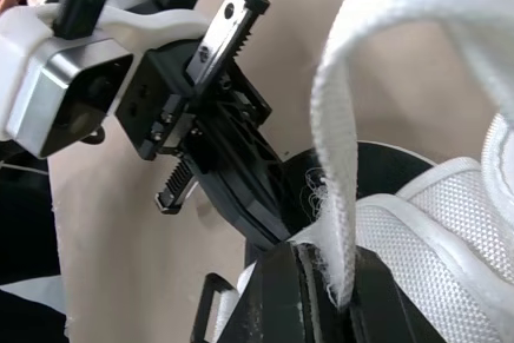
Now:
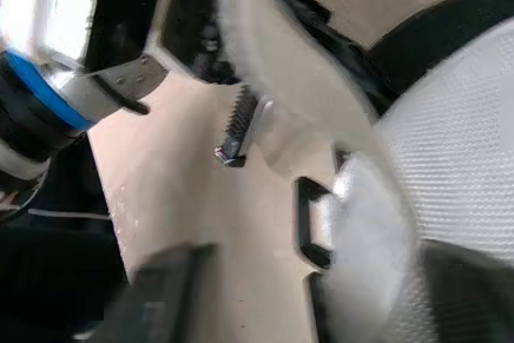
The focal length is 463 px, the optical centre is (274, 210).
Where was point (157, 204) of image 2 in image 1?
[97, 216]
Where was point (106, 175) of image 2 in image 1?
[55, 169]
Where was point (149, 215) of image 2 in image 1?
[88, 223]
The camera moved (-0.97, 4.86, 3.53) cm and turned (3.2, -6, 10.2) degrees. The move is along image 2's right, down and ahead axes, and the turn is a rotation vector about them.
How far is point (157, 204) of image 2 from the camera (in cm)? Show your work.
In image 1: (97, 216)
Lens distortion: small
Corrected for the turn = (97, 216) rotated by (-3.2, 6, -10.2) degrees = (156, 267)
Disparity in y = 267 − 204 = 63 px
Pixels from centre = 267 − 210 = 57 px
Depth = (focal length × move down − pixels from centre × move ahead) / disparity = (463 × 4.86 − 57 × 3.53) / 63 = (2250.18 − 201.21) / 63 = 2048.97 / 63 = 32.5 cm
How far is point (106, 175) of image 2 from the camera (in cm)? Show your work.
In image 1: (55, 169)
Lens distortion: small
Corrected for the turn = (55, 169) rotated by (-3.2, 6, -10.2) degrees = (110, 230)
Disparity in y = 230 − 175 = 55 px
Pixels from centre = 230 − 210 = 20 px
Depth = (focal length × move down − pixels from centre × move ahead) / disparity = (463 × 4.86 − 20 × 3.53) / 55 = (2250.18 − 70.6) / 55 = 2179.58 / 55 = 39.6 cm
